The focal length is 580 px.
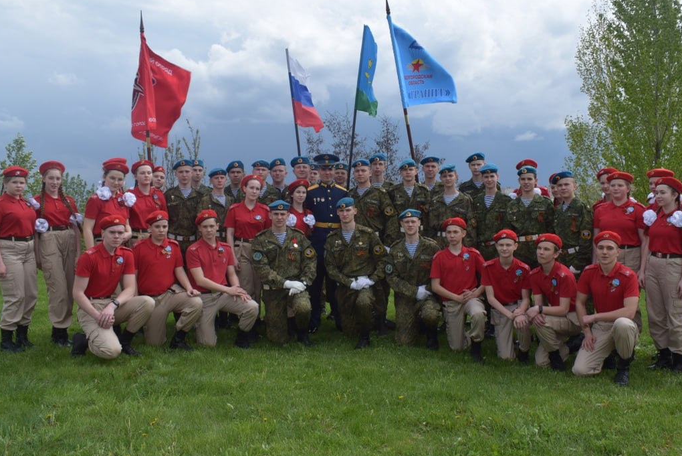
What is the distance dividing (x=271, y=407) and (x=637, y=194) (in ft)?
50.0

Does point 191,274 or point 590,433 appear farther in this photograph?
point 191,274

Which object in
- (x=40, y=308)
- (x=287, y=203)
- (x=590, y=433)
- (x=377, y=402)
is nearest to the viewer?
(x=590, y=433)

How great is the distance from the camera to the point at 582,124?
23.2m

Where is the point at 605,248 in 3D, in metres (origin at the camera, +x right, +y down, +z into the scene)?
(2.82, 0.22, 6.08)

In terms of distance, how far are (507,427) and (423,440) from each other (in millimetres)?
708

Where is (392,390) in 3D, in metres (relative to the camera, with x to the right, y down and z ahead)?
(0.51, 1.59, 5.70)

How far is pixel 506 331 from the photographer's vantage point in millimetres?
6993

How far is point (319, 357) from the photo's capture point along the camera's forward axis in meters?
7.09

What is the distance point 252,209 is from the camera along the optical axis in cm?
838

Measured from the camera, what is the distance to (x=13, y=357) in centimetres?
691

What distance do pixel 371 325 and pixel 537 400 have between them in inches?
109

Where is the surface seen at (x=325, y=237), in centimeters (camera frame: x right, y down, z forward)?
(-22, 14, 875)

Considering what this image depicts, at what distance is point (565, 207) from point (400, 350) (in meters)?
2.84

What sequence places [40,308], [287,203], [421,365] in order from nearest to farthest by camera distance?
[421,365] → [287,203] → [40,308]

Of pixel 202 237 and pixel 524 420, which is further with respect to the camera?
pixel 202 237

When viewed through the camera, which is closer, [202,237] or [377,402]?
[377,402]

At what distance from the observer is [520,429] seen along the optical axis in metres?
4.59

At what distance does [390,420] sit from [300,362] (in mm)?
2007

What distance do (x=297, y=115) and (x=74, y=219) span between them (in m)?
5.86

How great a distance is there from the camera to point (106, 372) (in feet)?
20.4

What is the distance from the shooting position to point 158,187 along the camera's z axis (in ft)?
28.4

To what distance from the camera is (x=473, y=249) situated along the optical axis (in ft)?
24.7
